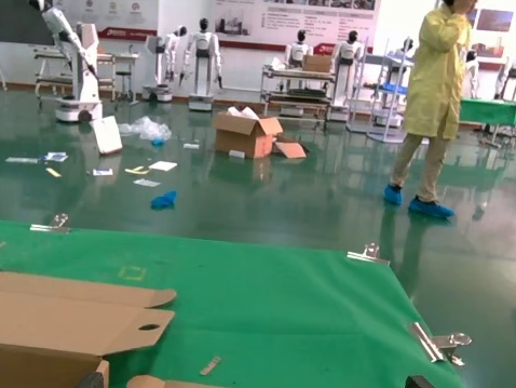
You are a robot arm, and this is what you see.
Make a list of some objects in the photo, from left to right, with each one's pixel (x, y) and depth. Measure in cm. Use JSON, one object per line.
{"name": "metal binder clip", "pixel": [57, 224], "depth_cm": 82.6}
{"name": "clear plastic bag", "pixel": [147, 129], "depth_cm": 498.5}
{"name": "white humanoid robot", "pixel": [164, 51], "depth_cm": 641.8}
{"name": "white humanoid robot", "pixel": [204, 43], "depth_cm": 635.4}
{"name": "open cardboard box", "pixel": [252, 137], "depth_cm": 426.1}
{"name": "white humanoid robot", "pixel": [345, 55], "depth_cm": 600.8}

